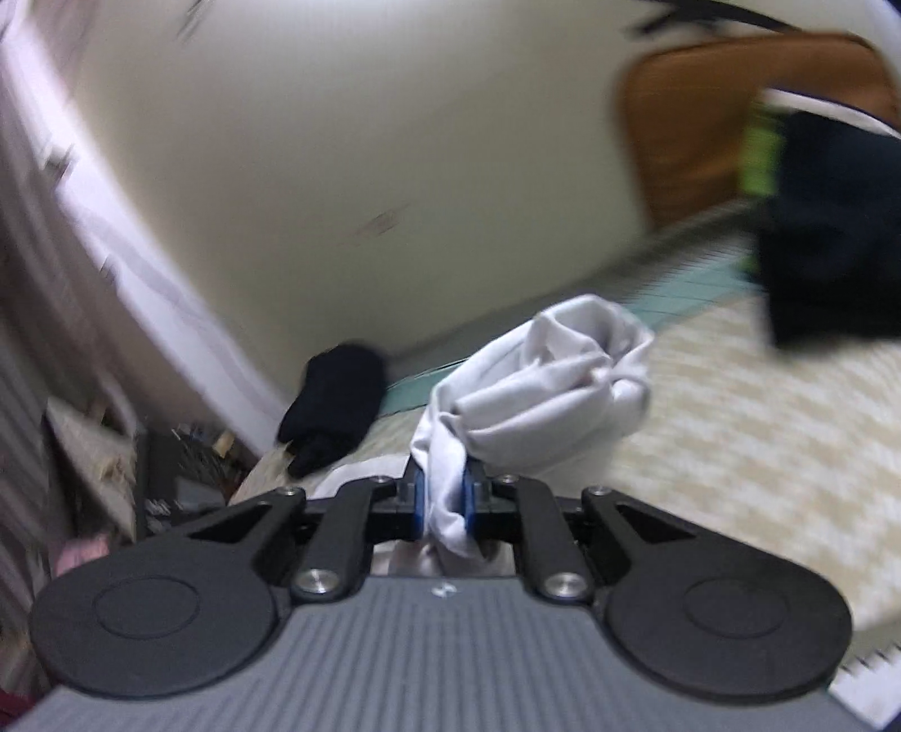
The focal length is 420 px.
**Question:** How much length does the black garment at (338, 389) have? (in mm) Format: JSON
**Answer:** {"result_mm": 213}

